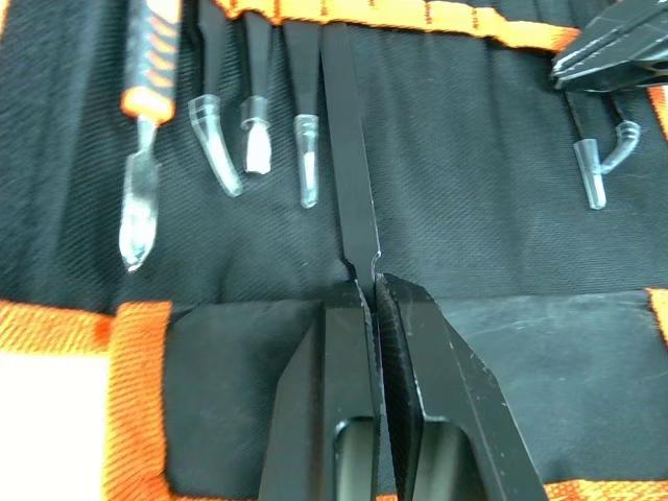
Input: Answer this for the image: the spot at (619, 133) closer to the camera than the tweezers at (349, 171)?
Output: no
Input: In terms of distance from the camera, does the spot at (20, 109) exceed the spot at (366, 118)?
Output: no
Input: Find the distance between the spot at (541, 50) and the camera. Use metres.
Output: 0.140 m
